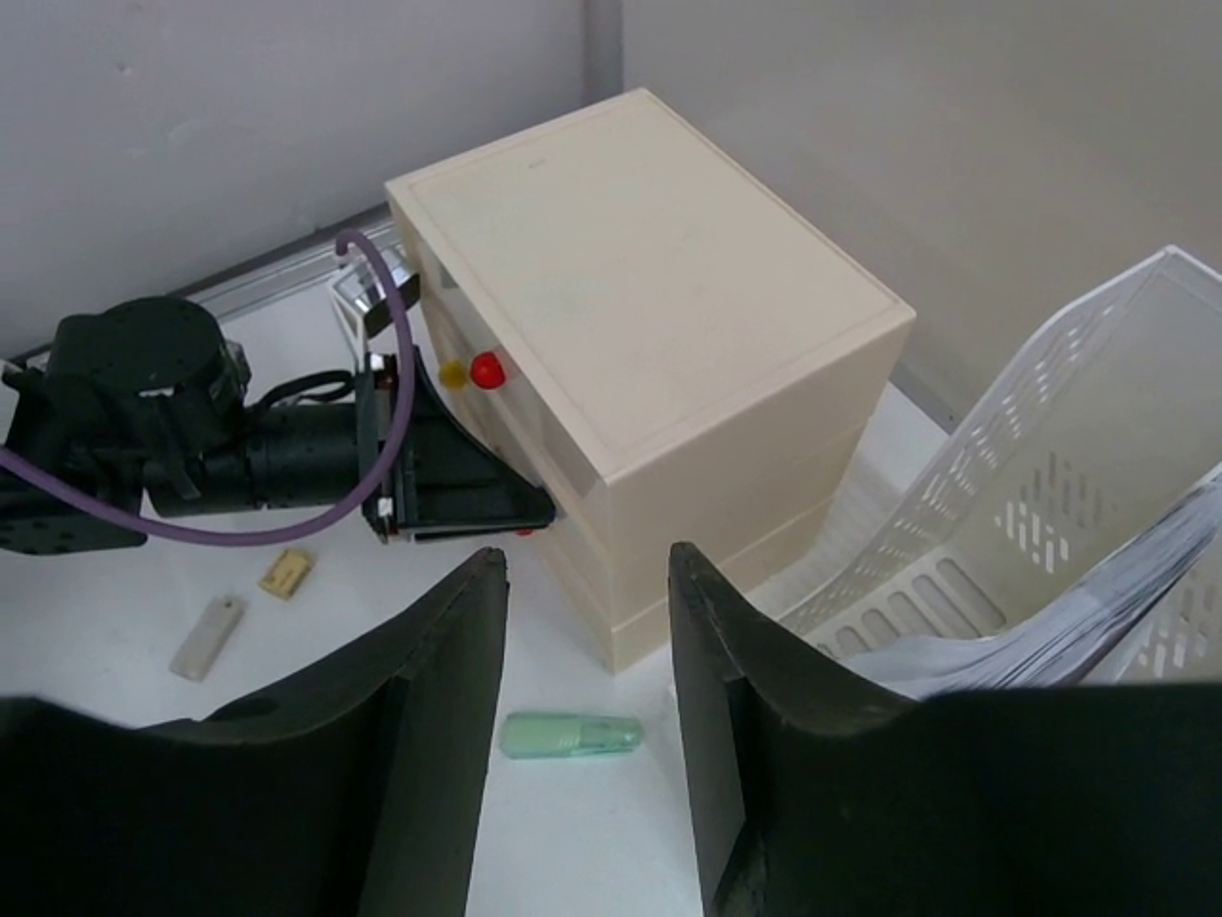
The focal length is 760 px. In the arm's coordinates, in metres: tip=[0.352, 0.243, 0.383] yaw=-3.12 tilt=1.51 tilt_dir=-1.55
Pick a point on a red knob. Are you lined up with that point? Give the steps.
Red knob: pixel (485, 373)
Spot straight below the gripper: (596, 863)
Error right in the image ≈ -0.056 m
Error up in the image ≈ 0.188 m
Image right, in the arm's axes = (cos(yaw), sin(yaw)) = (cos(-3.12), sin(-3.12)) = (-1.000, -0.022)
Image up, in the arm's axes = (-sin(yaw), cos(yaw)) = (0.022, -1.000)
Move = error right × image right + error up × image up = -0.056 × (-1.000, -0.022) + 0.188 × (0.022, -1.000) = (0.060, -0.187) m
New position = tip + move = (0.352, 0.243) + (0.060, -0.187) = (0.412, 0.056) m
Distance to move = √(0.060² + (-0.187)²) = 0.196 m
Lined up (within 0.02 m)? 0.196 ≥ 0.02, so no
